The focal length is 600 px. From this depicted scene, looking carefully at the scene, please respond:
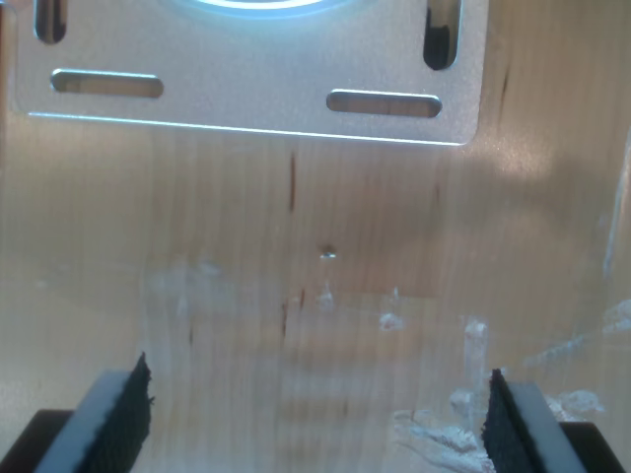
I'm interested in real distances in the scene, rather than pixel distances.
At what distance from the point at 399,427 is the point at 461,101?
9.6 cm

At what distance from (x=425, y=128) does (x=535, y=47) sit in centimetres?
3.8

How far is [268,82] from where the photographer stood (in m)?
0.166

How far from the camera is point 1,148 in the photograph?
0.581ft

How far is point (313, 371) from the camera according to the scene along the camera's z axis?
0.179 metres

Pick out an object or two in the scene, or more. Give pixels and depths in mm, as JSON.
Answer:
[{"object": "slotted silver plate", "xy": [247, 80], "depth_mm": 166}]

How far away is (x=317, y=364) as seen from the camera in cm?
17.9

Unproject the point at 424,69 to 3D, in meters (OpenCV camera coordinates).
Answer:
(0.028, -0.045, 0.164)

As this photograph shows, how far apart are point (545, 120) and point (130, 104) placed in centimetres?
11.6

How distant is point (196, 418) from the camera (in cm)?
18.2

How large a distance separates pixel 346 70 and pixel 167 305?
0.283 feet

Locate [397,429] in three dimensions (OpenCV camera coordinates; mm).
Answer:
(22, 58, 180)

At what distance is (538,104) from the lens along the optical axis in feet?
0.557

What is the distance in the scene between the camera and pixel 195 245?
17.7 cm

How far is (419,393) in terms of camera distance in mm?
178
